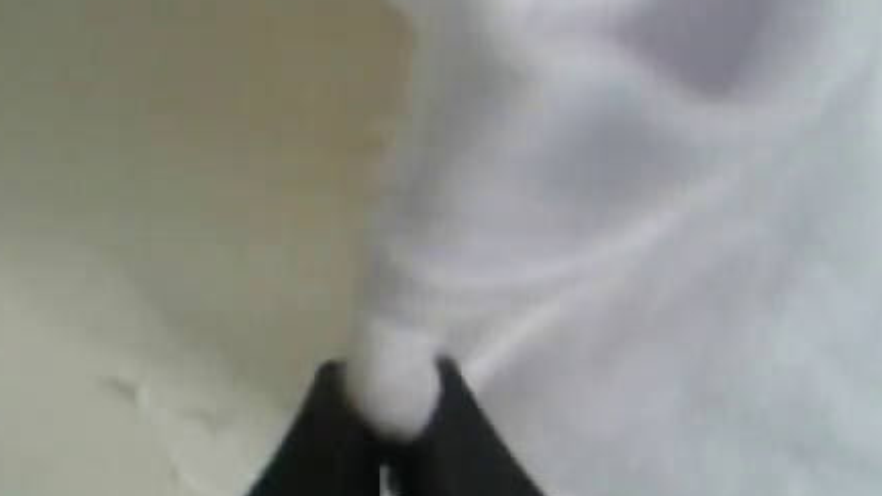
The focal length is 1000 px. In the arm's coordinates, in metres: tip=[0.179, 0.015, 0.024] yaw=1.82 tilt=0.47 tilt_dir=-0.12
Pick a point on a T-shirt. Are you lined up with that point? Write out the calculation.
T-shirt: pixel (707, 129)
Where the gripper would land: (439, 177)
Offset right in the picture ≈ 0.036 m
Offset up in the picture ≈ 0.011 m
Picture right, in the arm's axes = (cos(yaw), sin(yaw)) = (cos(1.82), sin(1.82)) = (-0.247, 0.969)
Picture up, in the arm's axes = (-sin(yaw), cos(yaw)) = (-0.969, -0.247)
Move = offset right · picture right + offset up · picture up = 0.036 · (-0.247, 0.969) + 0.011 · (-0.969, -0.247) = (-0.020, 0.032) m
Target = tip + move = (0.179, 0.015) + (-0.020, 0.032) = (0.159, 0.047) m
Distance to move = √((-0.020)² + 0.032²) = 0.038 m
Lined up (within 0.02 m)? 0.038 ≥ 0.02, so no
